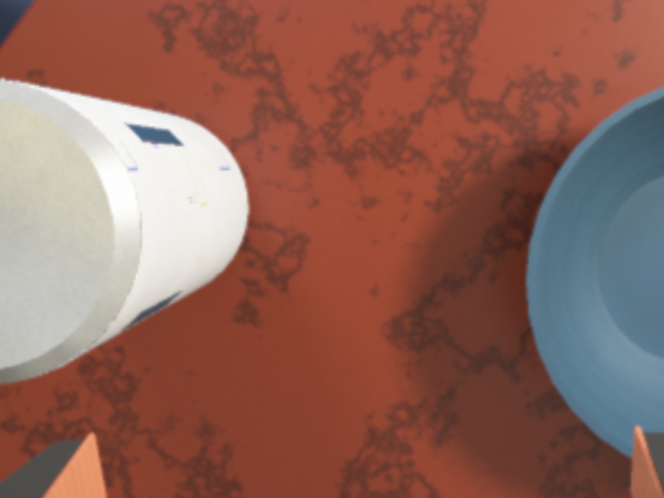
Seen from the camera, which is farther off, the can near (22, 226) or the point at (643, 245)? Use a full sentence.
Comparing the can near (22, 226) with the point at (643, 245), the object at greater depth is the point at (643, 245).
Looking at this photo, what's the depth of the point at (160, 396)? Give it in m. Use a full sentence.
From where the picture was taken, the point at (160, 396) is about 0.31m away.
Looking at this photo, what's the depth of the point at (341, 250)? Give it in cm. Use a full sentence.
The point at (341, 250) appears at a camera distance of 30cm.
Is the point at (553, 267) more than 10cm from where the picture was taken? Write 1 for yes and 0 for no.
1
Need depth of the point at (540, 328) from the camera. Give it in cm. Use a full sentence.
The point at (540, 328) has a depth from the camera of 26cm.
